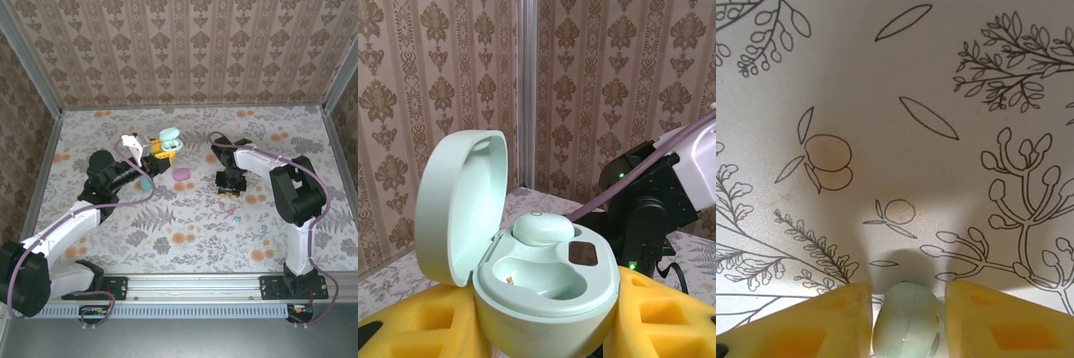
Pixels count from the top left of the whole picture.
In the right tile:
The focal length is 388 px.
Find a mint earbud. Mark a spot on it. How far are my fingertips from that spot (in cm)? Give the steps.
Where the fingertips would meet: pixel (908, 298), depth ≈ 9.3 cm
Mint earbud: pixel (906, 326), depth ≈ 8.6 cm
Forward = object depth - fingertip depth = 8.6 - 9.3 = -0.7 cm
Right of the fingertips ≈ -0.1 cm
Down from the fingertips ≈ 0.3 cm
Straight-line distance = sqrt(forward^2 + right^2 + down^2) = sqrt((-0.7)^2 + (-0.1)^2 + 0.3^2) = 0.8 cm
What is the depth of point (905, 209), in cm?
8.4
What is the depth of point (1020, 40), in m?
0.067
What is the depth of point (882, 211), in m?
0.085
